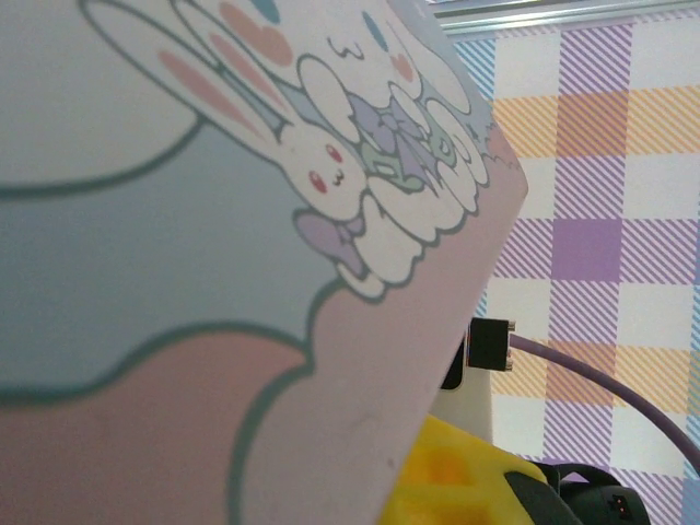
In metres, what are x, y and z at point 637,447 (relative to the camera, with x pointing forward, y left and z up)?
(0.595, -0.411, -0.258)

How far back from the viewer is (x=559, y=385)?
621 millimetres

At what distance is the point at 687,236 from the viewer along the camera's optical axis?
22.53 inches

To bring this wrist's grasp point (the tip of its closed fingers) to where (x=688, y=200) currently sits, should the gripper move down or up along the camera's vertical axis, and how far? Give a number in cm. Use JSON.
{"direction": "up", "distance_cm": 12.0}

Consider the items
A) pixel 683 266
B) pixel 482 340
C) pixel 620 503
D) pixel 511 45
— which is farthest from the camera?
pixel 511 45

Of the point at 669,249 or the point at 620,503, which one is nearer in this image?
the point at 620,503

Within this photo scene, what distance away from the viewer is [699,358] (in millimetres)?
572

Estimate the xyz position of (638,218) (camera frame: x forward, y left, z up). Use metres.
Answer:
(0.588, -0.407, 0.063)

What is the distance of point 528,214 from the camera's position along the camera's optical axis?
627mm

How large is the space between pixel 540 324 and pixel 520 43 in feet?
1.357

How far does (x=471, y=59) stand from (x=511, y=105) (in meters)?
0.093

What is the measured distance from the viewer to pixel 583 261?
0.609 metres

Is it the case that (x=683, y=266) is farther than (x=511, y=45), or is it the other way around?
(x=511, y=45)

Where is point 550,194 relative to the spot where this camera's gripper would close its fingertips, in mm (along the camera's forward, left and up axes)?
(526, -299, 136)

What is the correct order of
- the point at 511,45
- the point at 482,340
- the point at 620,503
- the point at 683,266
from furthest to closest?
1. the point at 511,45
2. the point at 683,266
3. the point at 620,503
4. the point at 482,340

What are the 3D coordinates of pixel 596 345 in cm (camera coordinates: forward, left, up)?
(60.6, -36.0, -11.6)

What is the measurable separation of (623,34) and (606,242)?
0.288 metres

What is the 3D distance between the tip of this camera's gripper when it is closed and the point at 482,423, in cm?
11.9

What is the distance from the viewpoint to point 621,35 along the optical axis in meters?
0.589

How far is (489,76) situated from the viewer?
637mm

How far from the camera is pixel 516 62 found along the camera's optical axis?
0.626m

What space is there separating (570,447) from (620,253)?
289 mm

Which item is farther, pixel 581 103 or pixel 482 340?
pixel 581 103

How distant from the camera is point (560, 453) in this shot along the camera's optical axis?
62.2 centimetres

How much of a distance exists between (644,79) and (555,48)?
0.413 feet

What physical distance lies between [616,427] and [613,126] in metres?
0.424
